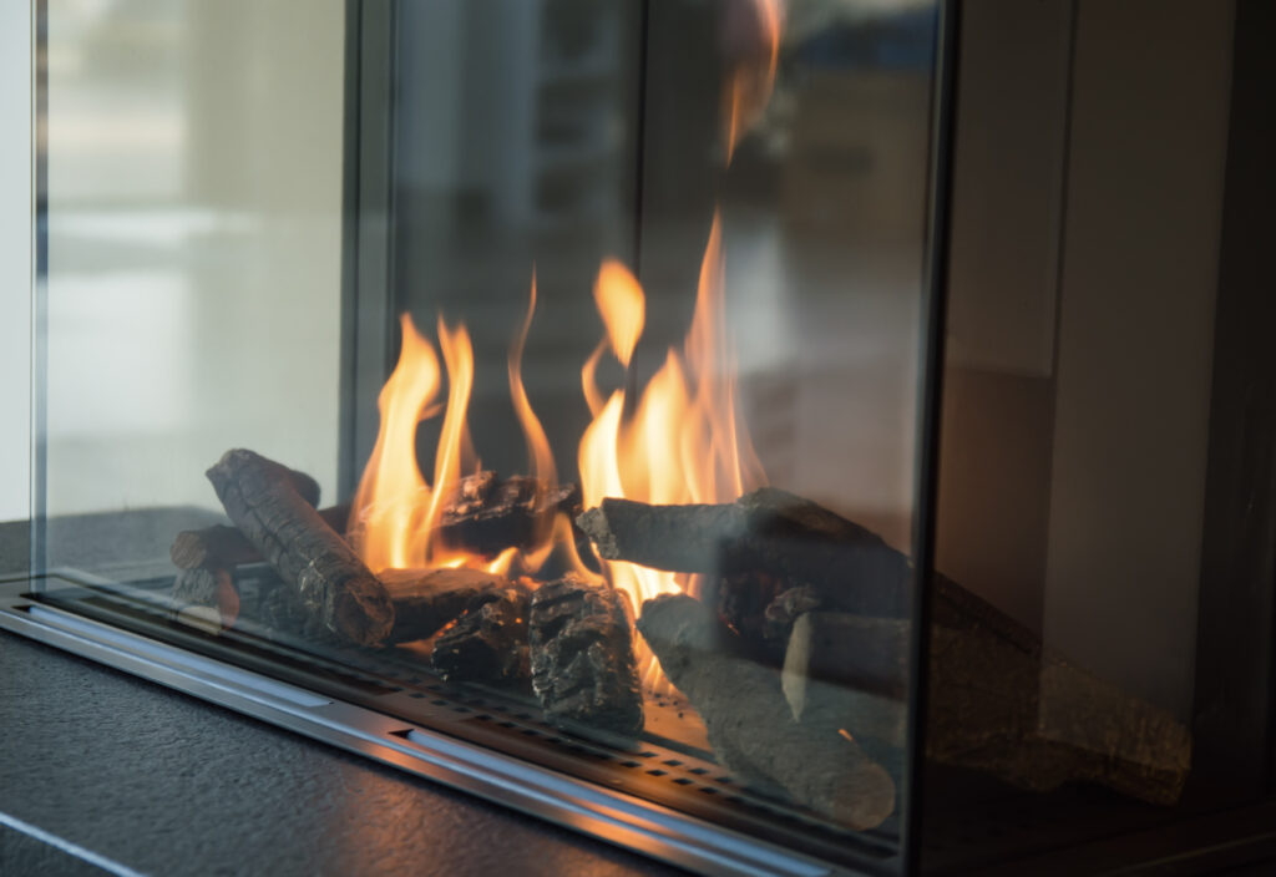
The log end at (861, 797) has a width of 3.6 centimetres.
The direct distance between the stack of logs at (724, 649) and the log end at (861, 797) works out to 12.5 centimetres.
